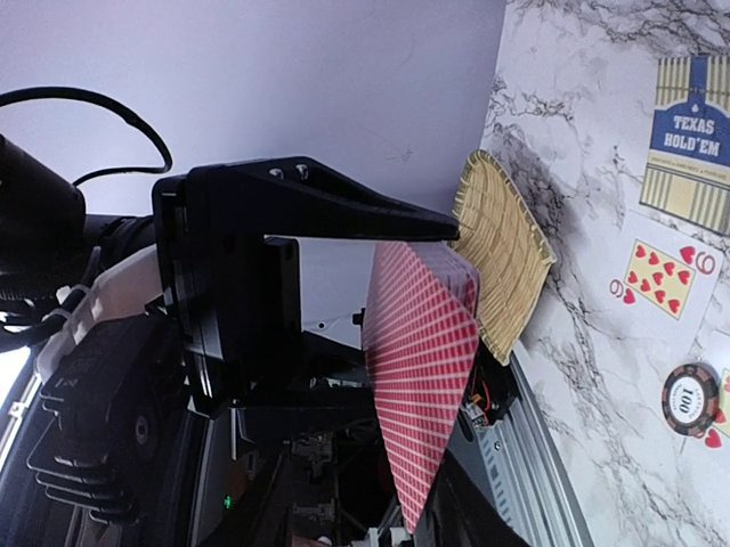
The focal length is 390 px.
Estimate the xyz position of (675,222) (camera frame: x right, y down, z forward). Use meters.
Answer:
(0.188, -0.028, 0.177)

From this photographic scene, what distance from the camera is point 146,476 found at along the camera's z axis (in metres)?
0.07

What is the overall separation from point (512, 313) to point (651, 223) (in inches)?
6.43

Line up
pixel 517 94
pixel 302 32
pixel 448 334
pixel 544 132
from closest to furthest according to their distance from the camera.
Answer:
1. pixel 448 334
2. pixel 544 132
3. pixel 517 94
4. pixel 302 32

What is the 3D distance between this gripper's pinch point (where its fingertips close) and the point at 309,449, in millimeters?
3385

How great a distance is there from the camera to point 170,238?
0.418ft

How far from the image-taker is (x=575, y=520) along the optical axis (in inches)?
9.09

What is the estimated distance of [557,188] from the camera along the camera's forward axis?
0.31 meters

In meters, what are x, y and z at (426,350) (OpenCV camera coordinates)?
(0.018, 0.020, 0.097)

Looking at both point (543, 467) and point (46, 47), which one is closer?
point (543, 467)

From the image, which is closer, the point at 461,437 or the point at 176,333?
the point at 176,333

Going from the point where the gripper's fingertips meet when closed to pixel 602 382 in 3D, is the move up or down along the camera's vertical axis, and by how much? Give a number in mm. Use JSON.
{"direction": "down", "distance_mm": 29}

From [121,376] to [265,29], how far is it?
480mm

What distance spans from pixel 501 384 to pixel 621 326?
0.17 metres

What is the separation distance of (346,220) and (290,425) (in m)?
0.08

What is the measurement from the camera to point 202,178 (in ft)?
0.38

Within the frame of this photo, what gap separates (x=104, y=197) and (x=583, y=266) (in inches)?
25.65

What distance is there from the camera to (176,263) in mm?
129

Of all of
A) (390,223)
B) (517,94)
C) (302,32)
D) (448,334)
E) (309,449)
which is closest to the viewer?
(448,334)

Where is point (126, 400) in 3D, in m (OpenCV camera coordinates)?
(-0.049, 0.028, 0.071)

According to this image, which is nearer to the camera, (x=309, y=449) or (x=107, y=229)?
(x=107, y=229)

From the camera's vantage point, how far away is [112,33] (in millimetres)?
394

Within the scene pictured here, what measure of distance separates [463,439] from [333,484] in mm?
2903

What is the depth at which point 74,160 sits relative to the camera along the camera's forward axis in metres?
0.50

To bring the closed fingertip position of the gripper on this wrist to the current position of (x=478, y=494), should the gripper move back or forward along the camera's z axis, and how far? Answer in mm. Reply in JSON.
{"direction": "back", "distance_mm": 24}

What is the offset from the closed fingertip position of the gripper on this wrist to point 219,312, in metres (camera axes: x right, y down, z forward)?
(-0.048, -0.037, 0.036)

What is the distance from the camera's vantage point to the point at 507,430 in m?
0.37
